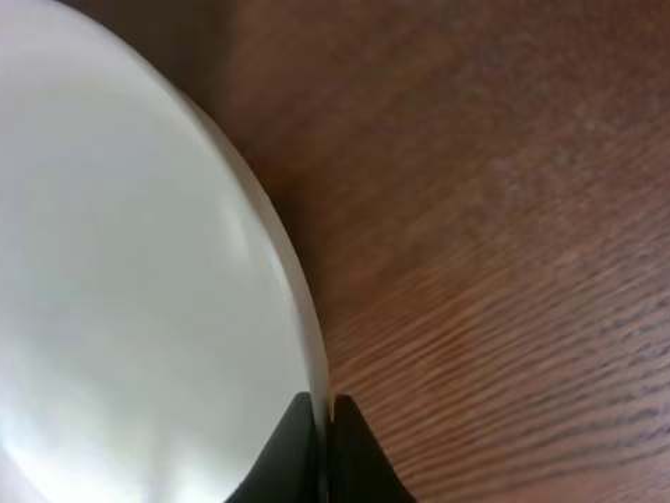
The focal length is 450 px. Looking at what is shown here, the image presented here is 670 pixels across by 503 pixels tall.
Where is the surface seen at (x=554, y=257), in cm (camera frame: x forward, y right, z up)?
(13.6, 6.5, -0.2)

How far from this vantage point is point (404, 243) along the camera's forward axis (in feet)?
0.487

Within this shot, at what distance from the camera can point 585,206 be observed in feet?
0.437

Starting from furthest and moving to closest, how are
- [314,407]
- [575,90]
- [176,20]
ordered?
[176,20] → [575,90] → [314,407]

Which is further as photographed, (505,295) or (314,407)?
(505,295)

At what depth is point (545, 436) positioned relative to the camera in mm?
140

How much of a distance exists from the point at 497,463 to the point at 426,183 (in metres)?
0.092

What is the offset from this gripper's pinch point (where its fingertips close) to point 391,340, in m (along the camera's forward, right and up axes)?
(0.057, 0.022, 0.005)

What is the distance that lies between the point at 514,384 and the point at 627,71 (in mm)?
96

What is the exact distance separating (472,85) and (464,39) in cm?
1.4

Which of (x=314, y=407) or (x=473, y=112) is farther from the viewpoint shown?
(x=473, y=112)

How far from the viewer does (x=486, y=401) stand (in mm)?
145

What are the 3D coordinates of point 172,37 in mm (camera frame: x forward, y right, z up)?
(166, -61, 80)

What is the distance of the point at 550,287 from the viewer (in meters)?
0.137

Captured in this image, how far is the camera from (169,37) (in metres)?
0.166

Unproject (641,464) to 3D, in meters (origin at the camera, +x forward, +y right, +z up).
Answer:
(0.134, 0.089, -0.062)

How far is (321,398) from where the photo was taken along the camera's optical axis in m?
0.093

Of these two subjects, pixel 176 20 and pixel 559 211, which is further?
pixel 176 20

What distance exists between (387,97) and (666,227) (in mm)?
89

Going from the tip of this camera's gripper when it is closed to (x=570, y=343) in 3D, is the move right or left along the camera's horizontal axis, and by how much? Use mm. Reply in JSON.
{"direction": "right", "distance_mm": 73}

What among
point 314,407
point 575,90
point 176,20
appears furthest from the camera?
point 176,20

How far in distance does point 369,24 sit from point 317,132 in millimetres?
38

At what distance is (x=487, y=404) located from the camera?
14.5 cm

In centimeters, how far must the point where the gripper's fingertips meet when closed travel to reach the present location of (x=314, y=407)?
0.6

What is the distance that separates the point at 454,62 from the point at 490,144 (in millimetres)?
28

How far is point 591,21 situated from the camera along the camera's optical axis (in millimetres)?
129

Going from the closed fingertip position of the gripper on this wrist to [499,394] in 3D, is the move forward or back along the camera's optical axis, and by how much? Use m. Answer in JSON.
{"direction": "forward", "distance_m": 0.049}
